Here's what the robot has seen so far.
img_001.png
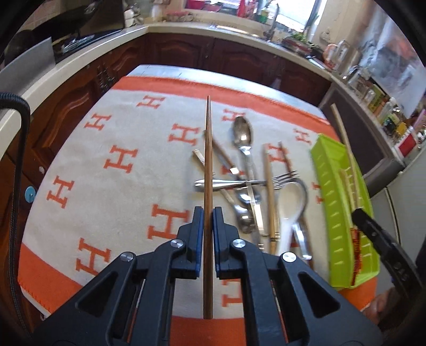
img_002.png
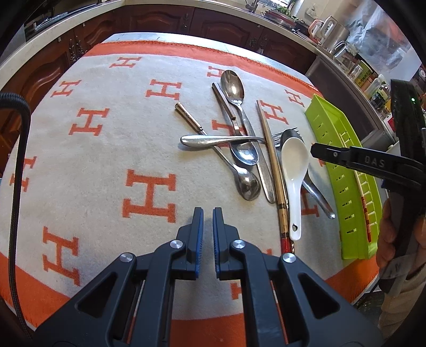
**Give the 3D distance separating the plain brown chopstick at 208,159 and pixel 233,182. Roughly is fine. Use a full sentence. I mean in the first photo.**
The distance of the plain brown chopstick at 208,159 from pixel 233,182 is about 0.08 m.

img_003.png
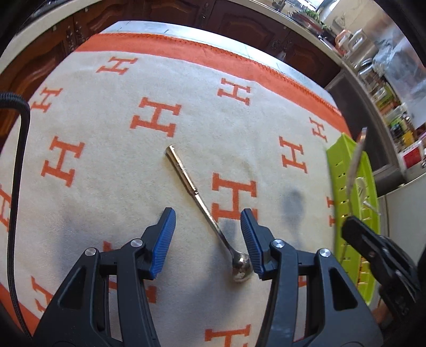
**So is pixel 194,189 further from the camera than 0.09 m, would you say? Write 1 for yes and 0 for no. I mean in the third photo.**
1

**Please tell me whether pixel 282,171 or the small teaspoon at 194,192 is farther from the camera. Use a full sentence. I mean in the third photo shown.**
When pixel 282,171 and the small teaspoon at 194,192 are compared by camera distance, the farther is pixel 282,171.

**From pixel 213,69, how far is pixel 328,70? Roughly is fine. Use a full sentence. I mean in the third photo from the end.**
The segment joining pixel 213,69 and pixel 328,70 has a length of 0.85 m.

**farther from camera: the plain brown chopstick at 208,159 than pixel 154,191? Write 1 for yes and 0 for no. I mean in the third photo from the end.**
0

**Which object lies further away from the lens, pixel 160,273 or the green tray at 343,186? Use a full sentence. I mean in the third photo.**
Measured from the camera, the farther of pixel 160,273 and the green tray at 343,186 is the green tray at 343,186.

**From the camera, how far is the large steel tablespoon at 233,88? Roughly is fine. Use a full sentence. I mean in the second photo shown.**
The range from the camera to the large steel tablespoon at 233,88 is 0.22 m.

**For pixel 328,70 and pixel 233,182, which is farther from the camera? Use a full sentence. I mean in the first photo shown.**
Out of pixel 328,70 and pixel 233,182, the one further from the camera is pixel 328,70.

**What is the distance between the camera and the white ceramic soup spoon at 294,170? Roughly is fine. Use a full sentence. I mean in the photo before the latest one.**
From the lens, the white ceramic soup spoon at 294,170 is about 0.18 m away.

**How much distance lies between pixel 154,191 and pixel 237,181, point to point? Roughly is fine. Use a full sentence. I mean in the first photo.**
The segment joining pixel 154,191 and pixel 237,181 has a length of 0.11 m.

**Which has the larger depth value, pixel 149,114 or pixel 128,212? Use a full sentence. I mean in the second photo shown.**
When pixel 149,114 and pixel 128,212 are compared by camera distance, the farther is pixel 149,114.

